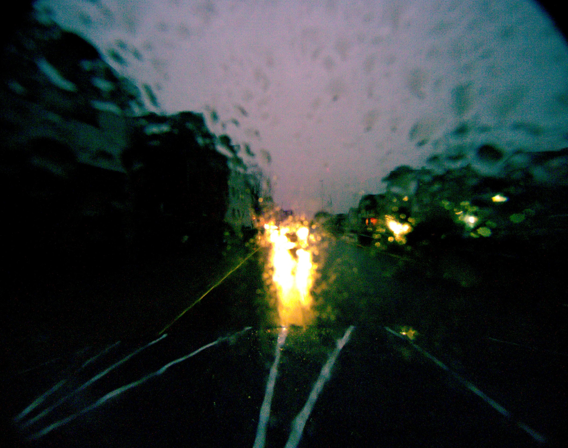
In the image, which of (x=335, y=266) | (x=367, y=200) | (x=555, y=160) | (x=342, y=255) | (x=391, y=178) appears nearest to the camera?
(x=335, y=266)

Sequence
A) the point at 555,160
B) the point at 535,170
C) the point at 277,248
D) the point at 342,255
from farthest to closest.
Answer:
1. the point at 535,170
2. the point at 555,160
3. the point at 277,248
4. the point at 342,255

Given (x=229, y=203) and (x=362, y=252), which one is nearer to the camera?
(x=362, y=252)

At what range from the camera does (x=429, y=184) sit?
106 ft

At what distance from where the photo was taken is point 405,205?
39.0m

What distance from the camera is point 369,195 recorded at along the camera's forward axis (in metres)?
78.5

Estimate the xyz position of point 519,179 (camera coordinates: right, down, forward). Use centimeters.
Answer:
(2063, -415, 1752)

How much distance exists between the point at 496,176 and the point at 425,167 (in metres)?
23.4

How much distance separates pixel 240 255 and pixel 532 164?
26.5 metres

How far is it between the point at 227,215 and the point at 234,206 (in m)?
2.37

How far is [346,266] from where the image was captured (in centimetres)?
773

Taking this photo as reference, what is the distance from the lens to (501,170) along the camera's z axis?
2047 cm

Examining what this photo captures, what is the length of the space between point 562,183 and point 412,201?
2024 cm

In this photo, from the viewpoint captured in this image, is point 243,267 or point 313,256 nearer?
point 243,267

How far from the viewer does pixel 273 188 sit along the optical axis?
2201cm

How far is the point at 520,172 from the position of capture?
57.1ft

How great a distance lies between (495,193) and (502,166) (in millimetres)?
3958

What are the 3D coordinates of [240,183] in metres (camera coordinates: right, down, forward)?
(-6.08, -5.90, 27.38)

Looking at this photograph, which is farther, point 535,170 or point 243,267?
point 535,170

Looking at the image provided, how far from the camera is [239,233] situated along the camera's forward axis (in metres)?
26.5

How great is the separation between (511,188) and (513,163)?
14.1ft

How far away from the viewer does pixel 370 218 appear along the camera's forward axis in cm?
6934

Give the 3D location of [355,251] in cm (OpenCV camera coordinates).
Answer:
(409, 143, 1154)
